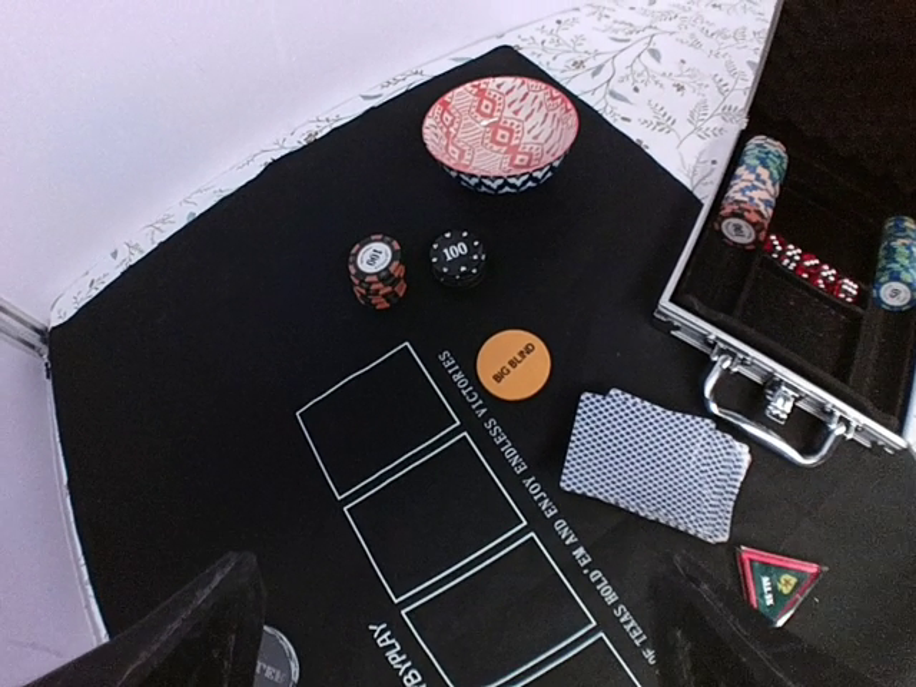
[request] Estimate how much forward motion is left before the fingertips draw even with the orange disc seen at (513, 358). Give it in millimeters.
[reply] 222 mm
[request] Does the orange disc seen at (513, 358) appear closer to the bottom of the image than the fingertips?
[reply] No
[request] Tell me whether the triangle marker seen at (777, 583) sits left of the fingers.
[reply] No
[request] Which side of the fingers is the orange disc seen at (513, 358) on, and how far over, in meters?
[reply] 0.038 m to the right
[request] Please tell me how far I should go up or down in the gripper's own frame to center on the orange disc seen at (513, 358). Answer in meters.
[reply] 0.063 m down
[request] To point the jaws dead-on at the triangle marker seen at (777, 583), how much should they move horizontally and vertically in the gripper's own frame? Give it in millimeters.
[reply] 201 mm to the right; 150 mm down
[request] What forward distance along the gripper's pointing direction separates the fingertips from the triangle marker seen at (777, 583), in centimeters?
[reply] 8.1 cm
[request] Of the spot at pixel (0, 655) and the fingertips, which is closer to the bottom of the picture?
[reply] The spot at pixel (0, 655)
